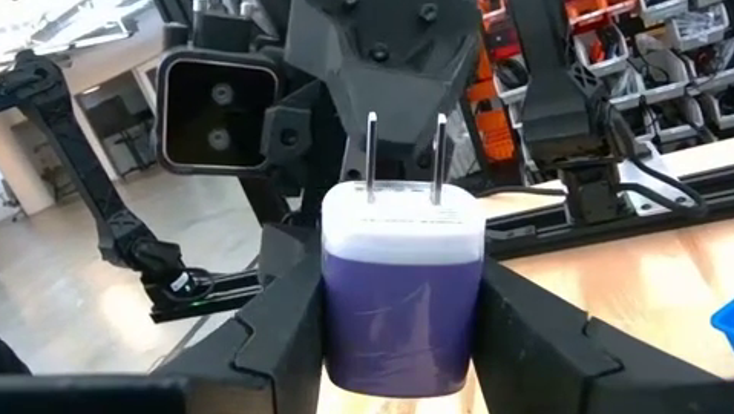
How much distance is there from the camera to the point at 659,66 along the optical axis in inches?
76.78

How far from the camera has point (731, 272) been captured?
0.41 m

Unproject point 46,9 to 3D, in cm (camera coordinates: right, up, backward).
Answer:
(-283.2, 173.8, -413.1)

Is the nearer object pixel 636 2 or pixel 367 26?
pixel 367 26

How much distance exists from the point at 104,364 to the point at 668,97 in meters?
2.87

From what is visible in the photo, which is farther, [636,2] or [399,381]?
[636,2]

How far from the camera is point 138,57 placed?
14.929ft

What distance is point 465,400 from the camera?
1.280ft

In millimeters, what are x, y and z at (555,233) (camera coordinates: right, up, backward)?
(195, -27, -525)

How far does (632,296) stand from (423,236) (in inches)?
16.25

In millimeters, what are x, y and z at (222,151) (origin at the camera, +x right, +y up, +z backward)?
(-58, 23, -196)

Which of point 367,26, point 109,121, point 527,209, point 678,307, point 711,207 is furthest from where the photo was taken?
point 109,121

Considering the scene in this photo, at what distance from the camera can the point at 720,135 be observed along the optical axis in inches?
75.40

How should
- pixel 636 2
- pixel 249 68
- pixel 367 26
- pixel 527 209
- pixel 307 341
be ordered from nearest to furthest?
pixel 307 341 → pixel 367 26 → pixel 249 68 → pixel 527 209 → pixel 636 2

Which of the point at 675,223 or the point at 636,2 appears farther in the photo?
the point at 636,2

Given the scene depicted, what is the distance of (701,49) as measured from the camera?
6.065 ft

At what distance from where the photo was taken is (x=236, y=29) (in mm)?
191

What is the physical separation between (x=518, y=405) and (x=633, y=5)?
215.8 cm

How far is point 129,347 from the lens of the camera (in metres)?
2.58

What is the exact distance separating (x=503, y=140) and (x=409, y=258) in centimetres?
258.2

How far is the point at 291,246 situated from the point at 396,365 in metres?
0.09

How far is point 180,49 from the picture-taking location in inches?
7.17
